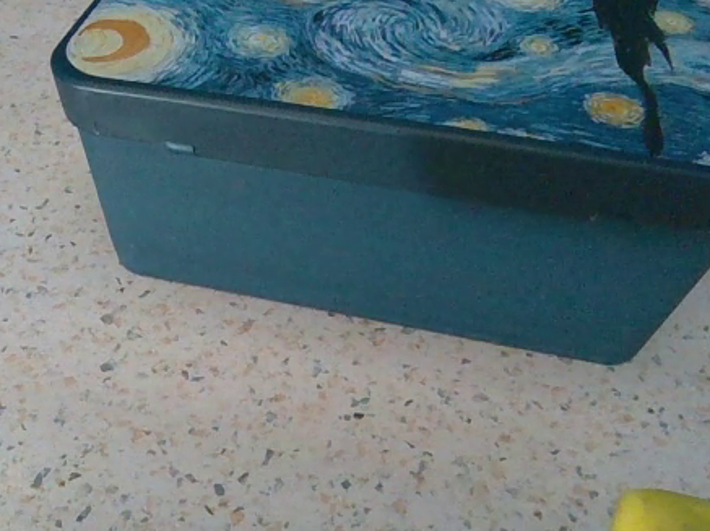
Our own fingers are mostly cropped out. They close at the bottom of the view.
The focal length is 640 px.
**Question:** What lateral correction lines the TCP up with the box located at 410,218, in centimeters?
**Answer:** right 3.0 centimeters

